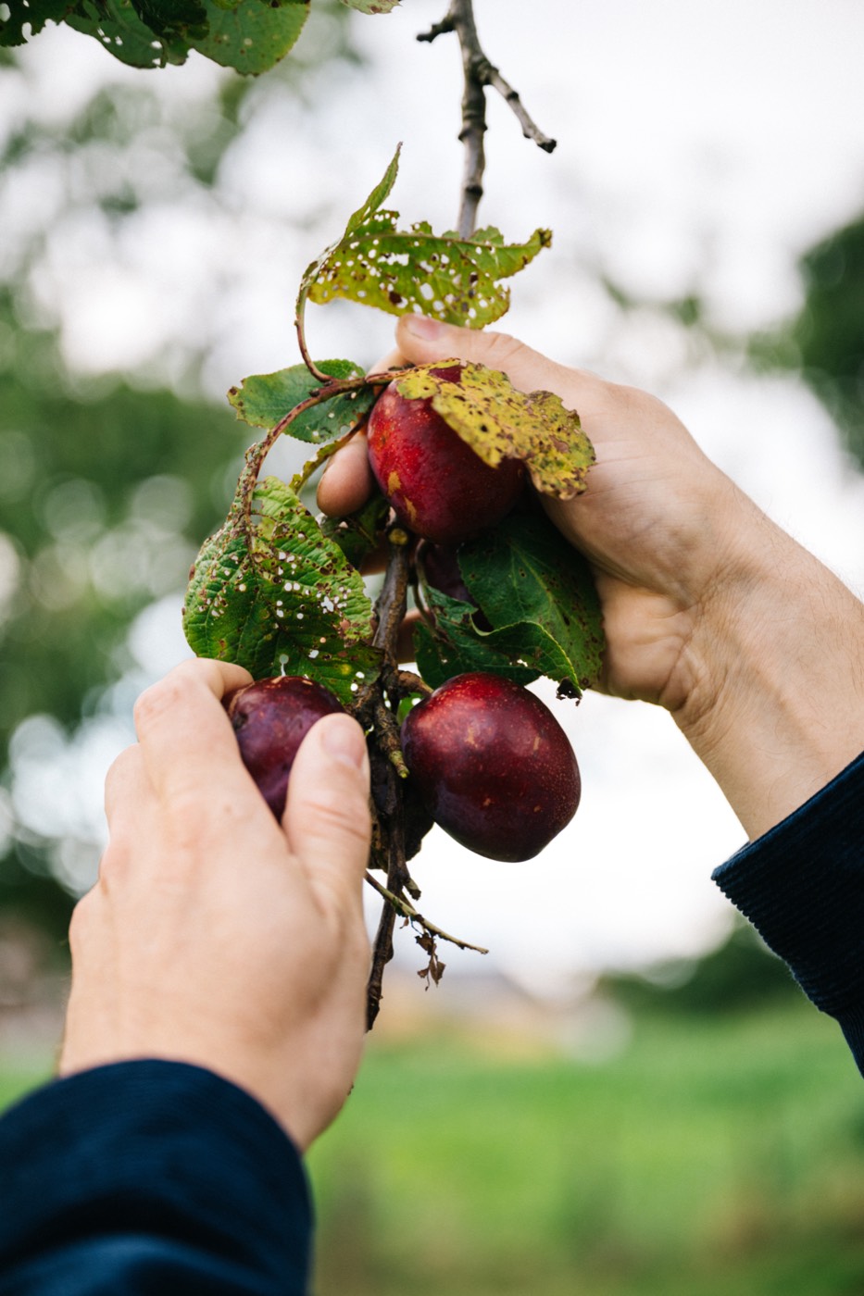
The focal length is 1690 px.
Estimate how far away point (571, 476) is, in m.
0.404
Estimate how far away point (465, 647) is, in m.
0.437
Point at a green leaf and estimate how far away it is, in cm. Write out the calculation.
Pixel: (417, 266)
Edge pixels: (316, 261), (520, 268)
Apparent size = sqrt((520 - 316)^2 + (268 - 261)^2) = 204 px
Real size ≈ 5.5 cm
Depth = focal length * real size / apparent size = 1690 * 5.5 / 204 = 45.6 cm
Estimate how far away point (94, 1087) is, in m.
0.312
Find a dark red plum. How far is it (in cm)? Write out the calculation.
Pixel: (492, 765)
Edge pixels: (436, 690), (547, 844)
Apparent size = sqrt((547 - 436)^2 + (844 - 690)^2) = 190 px
Real size ≈ 4.6 cm
Depth = focal length * real size / apparent size = 1690 * 4.6 / 190 = 40.9 cm
